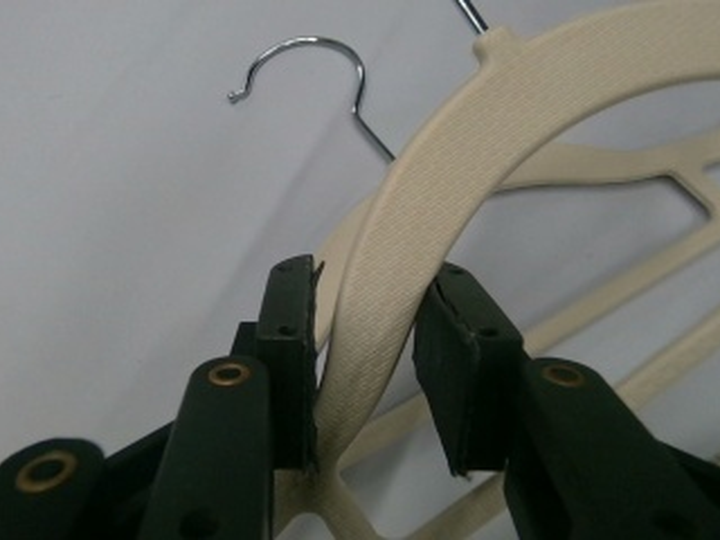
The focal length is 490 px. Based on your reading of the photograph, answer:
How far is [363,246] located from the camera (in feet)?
0.278

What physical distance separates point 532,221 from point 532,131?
0.083 metres

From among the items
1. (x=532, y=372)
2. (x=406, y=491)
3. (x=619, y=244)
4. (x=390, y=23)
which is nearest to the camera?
(x=532, y=372)

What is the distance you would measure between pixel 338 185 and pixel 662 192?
0.102 meters

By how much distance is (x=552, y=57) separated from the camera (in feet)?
0.256

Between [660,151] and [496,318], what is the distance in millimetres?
123

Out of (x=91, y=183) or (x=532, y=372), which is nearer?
(x=532, y=372)

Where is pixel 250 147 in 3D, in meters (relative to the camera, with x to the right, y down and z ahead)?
(-0.040, -0.045, 0.175)

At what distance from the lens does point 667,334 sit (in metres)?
0.144

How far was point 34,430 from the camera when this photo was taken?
0.138 metres

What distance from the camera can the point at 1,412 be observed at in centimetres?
14.0

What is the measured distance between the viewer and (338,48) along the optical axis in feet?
0.631

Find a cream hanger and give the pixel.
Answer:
[424,212]

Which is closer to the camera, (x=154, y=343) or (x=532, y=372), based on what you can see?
(x=532, y=372)

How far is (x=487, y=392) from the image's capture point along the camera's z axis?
0.248 feet

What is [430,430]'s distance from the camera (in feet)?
0.444

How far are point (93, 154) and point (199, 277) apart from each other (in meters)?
0.072

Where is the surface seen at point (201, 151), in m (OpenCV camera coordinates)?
(-0.059, -0.044, 0.176)
